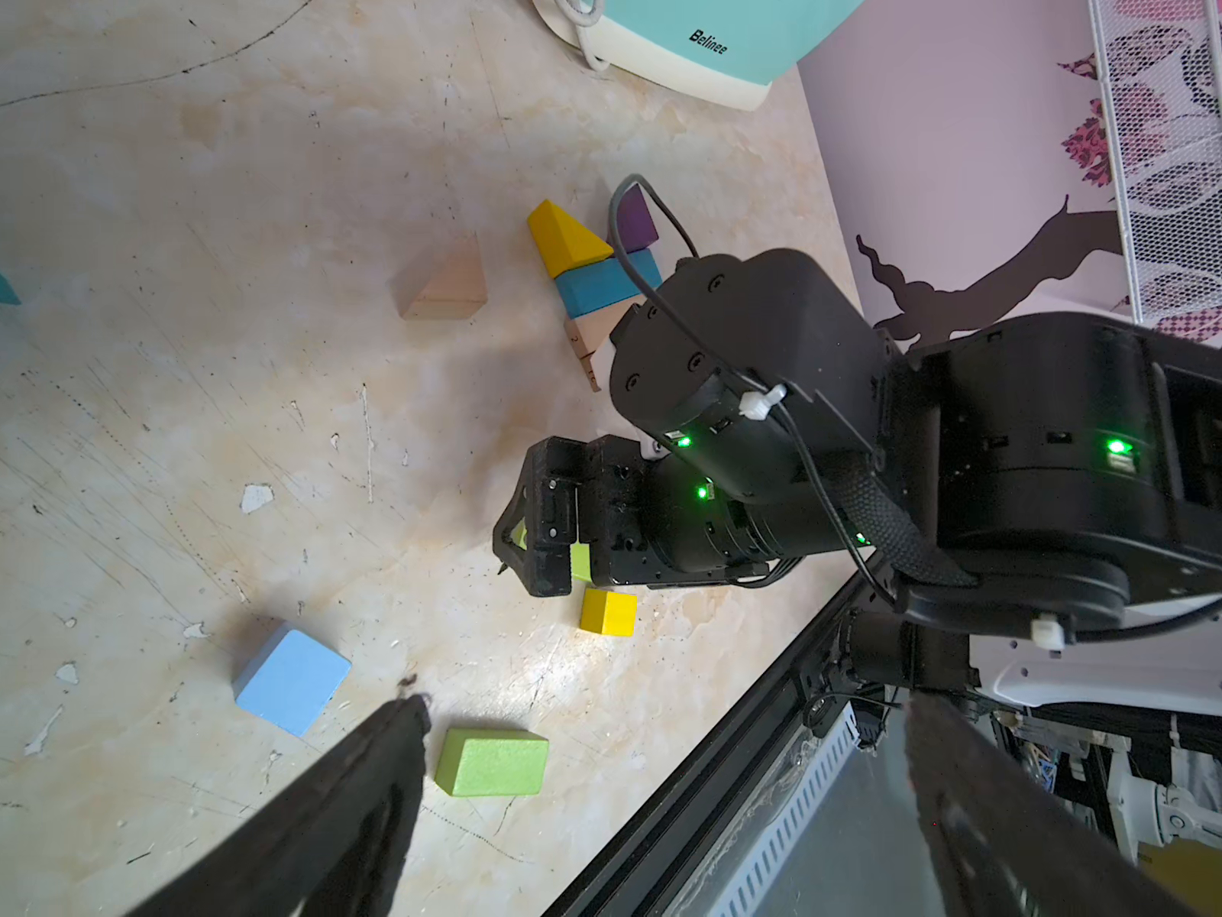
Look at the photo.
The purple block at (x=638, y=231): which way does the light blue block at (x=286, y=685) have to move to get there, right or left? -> Right.
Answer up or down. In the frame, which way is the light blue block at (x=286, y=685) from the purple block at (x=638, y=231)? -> Down.
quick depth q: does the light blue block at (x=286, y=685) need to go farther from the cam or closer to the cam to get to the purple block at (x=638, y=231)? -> Farther.
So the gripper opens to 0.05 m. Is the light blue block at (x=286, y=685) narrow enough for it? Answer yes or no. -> Yes.
